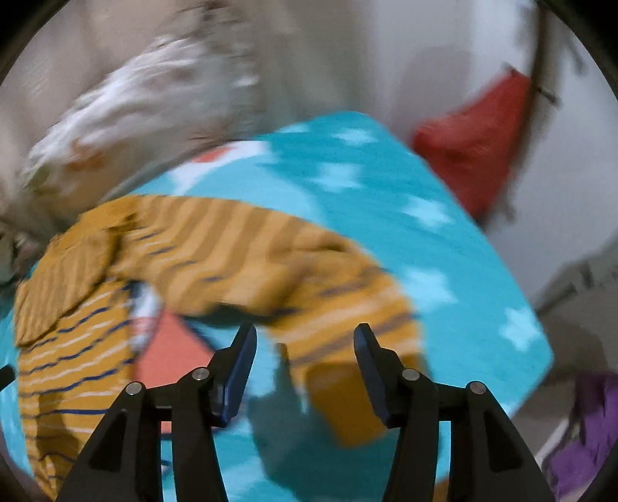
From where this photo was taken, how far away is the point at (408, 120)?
About 50.3 cm.
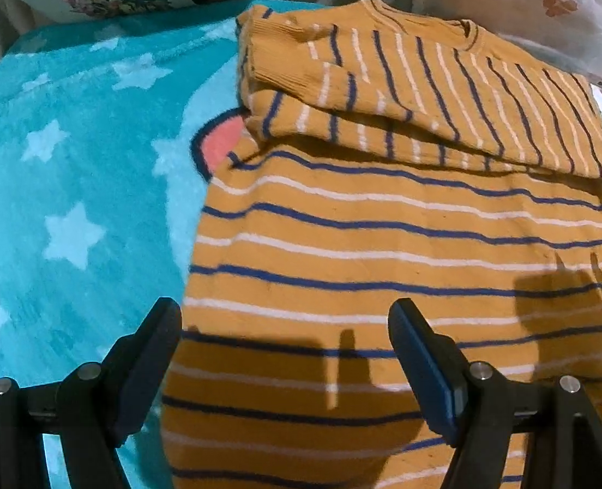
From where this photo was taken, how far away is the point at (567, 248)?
About 21.7 cm.
